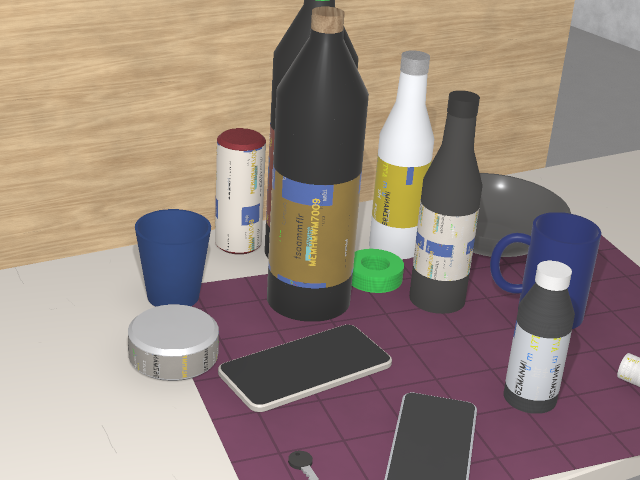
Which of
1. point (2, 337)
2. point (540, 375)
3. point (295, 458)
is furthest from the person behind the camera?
point (2, 337)

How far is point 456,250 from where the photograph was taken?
44.38 inches

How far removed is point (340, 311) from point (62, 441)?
0.33 meters

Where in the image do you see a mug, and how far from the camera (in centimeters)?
[555, 251], 110.7 centimeters

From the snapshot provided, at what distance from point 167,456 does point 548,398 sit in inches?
13.72

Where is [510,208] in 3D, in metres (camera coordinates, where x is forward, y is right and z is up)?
(1.354, 0.232, 0.038)

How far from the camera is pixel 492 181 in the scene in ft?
4.48

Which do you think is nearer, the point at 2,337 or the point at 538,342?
the point at 538,342

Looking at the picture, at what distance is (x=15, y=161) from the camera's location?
1.40 m

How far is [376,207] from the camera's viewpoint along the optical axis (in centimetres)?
124.4

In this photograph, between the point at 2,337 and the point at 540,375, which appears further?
the point at 2,337

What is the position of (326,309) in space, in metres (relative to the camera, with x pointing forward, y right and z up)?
(1.131, 0.007, -0.071)

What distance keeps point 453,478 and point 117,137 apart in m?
0.73

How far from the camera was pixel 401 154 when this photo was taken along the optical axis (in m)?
1.20

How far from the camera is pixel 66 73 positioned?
1376 millimetres

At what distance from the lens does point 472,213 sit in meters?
1.11

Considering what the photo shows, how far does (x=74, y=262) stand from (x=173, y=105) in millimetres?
337

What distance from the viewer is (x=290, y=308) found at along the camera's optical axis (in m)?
1.13
